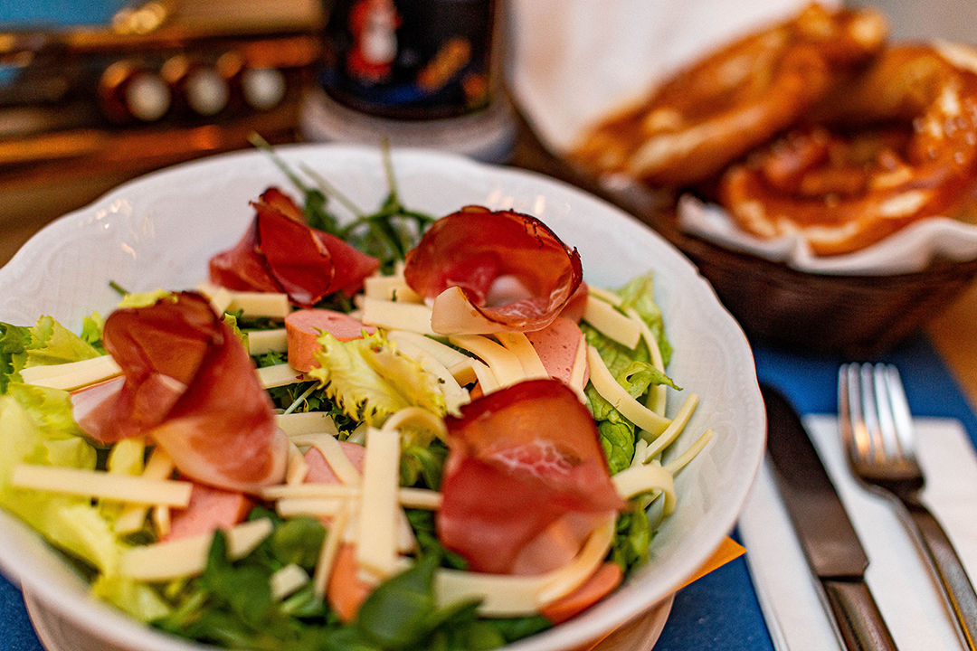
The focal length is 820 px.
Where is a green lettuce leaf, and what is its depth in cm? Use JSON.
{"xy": [375, 380], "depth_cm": 29.0}
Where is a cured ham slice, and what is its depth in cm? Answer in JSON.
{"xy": [190, 395], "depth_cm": 25.3}
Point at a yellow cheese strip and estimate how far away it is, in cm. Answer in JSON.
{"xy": [101, 485], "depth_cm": 24.6}
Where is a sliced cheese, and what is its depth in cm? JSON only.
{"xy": [525, 586], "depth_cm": 23.5}
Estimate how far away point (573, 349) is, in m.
0.317
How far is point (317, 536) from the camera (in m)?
0.247
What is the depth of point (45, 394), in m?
0.273
